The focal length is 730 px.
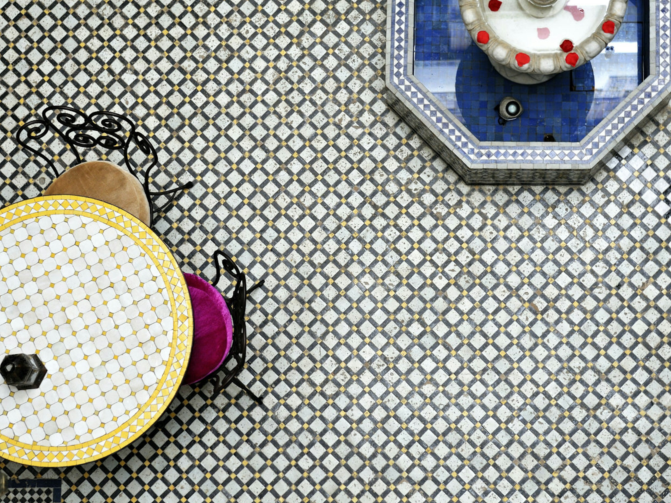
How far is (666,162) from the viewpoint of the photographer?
4495 mm

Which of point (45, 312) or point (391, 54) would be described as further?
point (391, 54)

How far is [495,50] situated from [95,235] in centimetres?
237

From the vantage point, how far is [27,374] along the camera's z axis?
11.0 ft

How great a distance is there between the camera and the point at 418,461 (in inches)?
170

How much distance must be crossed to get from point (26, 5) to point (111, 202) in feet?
5.47

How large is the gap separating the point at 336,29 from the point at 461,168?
1198 millimetres

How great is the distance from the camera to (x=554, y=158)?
431cm

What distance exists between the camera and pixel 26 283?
142 inches

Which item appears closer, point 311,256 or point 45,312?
point 45,312

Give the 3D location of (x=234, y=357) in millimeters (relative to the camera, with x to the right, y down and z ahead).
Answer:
(-547, 576, 3966)

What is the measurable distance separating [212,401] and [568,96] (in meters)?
2.85

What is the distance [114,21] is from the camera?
4.66m

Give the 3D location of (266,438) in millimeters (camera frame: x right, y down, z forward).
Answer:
(-410, 1114, 4344)

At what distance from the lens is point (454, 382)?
14.3 feet

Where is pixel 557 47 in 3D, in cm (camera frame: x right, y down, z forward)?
(126, -116, 415)

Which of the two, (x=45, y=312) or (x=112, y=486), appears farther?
(x=112, y=486)

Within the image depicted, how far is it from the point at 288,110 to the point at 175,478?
2.34 meters

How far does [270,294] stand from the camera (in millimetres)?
4455

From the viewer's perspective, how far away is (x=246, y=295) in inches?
164

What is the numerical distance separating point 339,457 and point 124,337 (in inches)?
60.0
